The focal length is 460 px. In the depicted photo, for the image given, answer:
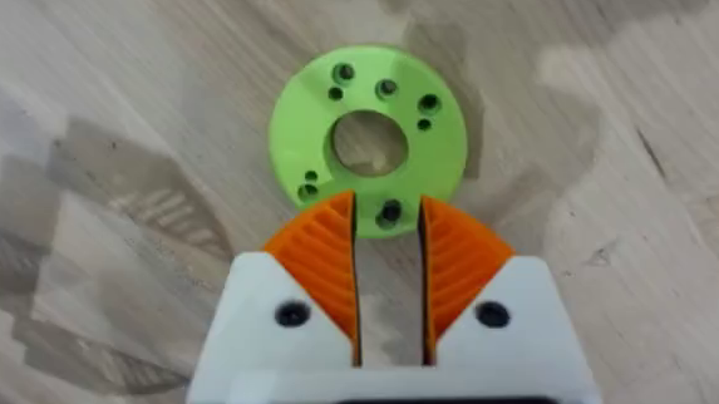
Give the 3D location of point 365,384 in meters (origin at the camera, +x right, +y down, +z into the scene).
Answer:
(0.001, 0.039, 0.098)

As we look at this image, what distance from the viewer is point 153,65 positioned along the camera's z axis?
220mm

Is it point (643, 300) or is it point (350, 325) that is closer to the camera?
point (350, 325)

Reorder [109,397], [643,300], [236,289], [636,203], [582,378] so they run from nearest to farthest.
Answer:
[582,378], [236,289], [636,203], [643,300], [109,397]

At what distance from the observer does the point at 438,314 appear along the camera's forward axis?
0.120 meters

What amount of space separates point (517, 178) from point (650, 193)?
0.063 metres

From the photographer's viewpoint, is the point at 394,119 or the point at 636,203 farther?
the point at 636,203

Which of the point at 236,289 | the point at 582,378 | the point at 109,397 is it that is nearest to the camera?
the point at 582,378

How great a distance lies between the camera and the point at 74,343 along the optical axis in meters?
0.299

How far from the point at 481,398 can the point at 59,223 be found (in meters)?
0.257

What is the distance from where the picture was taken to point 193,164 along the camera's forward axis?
0.238 metres

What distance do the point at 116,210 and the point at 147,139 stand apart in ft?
0.157

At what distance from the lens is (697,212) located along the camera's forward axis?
213mm

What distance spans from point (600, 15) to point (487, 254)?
0.400 ft

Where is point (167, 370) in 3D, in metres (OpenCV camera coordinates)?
(-0.122, 0.108, 0.299)

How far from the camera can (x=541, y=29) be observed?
7.49 inches

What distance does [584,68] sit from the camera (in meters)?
0.194

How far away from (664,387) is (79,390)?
36.7cm

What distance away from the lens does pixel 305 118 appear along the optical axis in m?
0.199

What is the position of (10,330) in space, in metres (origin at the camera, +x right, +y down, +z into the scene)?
(-0.220, 0.081, 0.301)

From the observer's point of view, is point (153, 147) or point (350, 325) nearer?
point (350, 325)

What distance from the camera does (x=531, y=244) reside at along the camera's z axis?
0.230 m

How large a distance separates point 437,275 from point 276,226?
13.1cm
